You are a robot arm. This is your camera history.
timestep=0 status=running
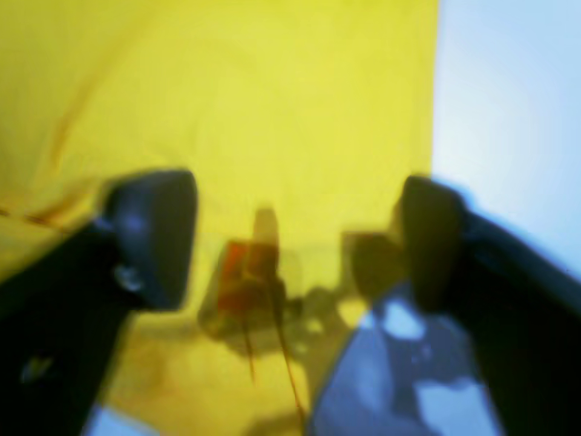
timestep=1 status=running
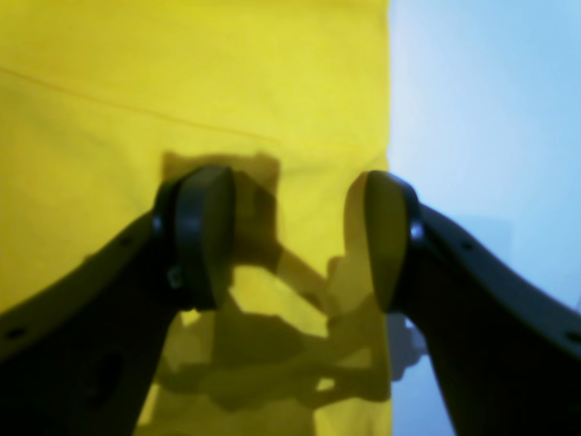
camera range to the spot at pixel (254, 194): 122 mm
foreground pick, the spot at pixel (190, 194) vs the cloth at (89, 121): the spot at pixel (190, 194)
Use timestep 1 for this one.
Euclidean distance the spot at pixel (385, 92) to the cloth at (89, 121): 102 mm
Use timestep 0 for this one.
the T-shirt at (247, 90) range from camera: 217 mm
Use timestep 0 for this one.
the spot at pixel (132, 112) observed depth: 249 mm
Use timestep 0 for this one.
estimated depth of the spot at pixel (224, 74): 222 mm
